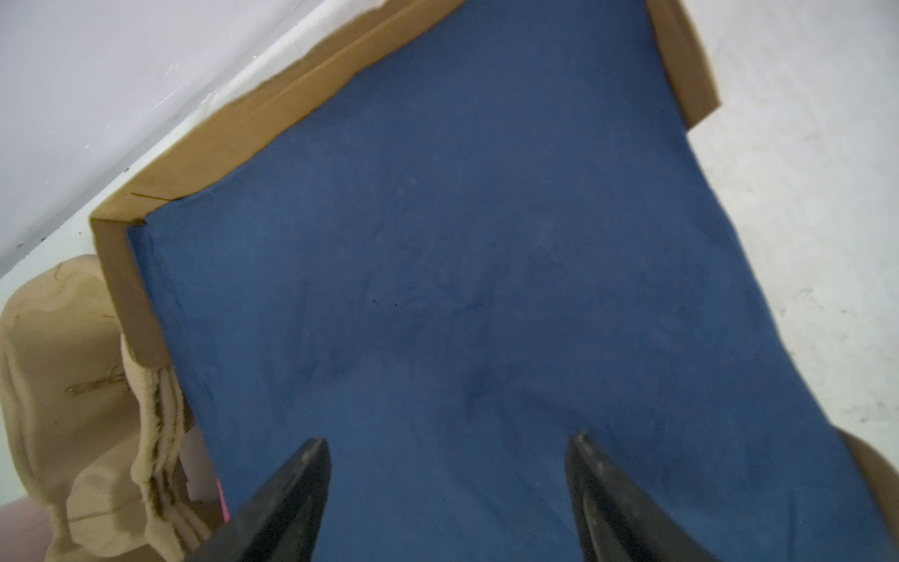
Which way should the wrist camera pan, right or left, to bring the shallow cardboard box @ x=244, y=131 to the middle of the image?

left

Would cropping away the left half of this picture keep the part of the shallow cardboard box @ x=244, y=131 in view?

no

